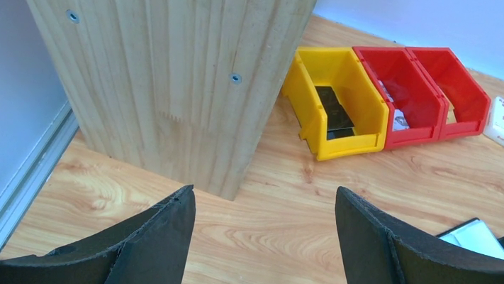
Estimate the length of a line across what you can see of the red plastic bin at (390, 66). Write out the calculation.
Real span ≈ 18.2 cm
Opposite edges: (390, 47), (420, 143)
Apparent span = sqrt((420 - 390)^2 + (143 - 47)^2) = 101 px
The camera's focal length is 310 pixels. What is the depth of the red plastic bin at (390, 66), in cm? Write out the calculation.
Distance = focal length * real span / apparent span = 310 * 18.2 / 101 = 55.9 cm
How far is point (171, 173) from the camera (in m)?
0.39
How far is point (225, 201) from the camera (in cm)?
40.3
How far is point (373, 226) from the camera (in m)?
0.10
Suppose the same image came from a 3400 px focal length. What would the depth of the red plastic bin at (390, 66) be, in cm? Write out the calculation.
Distance = focal length * real span / apparent span = 3400 * 18.2 / 101 = 612.7 cm
